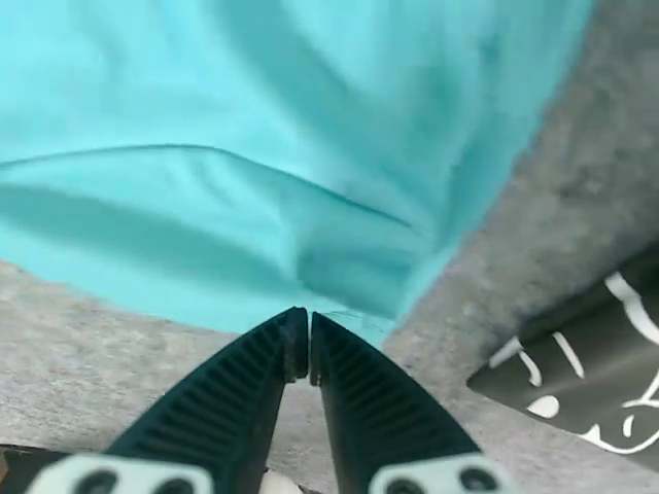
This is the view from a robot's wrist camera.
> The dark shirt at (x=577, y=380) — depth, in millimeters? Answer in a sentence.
The dark shirt at (x=577, y=380) has a depth from the camera of 143 mm.
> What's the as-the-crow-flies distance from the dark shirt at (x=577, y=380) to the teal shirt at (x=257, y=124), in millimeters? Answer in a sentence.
Between the dark shirt at (x=577, y=380) and the teal shirt at (x=257, y=124), the distance is 121 mm.
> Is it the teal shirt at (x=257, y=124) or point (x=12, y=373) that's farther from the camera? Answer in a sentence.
In terms of distance to the camera, between the teal shirt at (x=257, y=124) and point (x=12, y=373) the larger belongs to point (x=12, y=373).
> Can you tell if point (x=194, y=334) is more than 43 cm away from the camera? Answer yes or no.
No.
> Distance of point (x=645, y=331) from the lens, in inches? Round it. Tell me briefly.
The distance between the lens and point (x=645, y=331) is 5 in.
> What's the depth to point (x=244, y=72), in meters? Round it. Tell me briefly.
The z-distance from the camera to point (x=244, y=72) is 0.10 m.
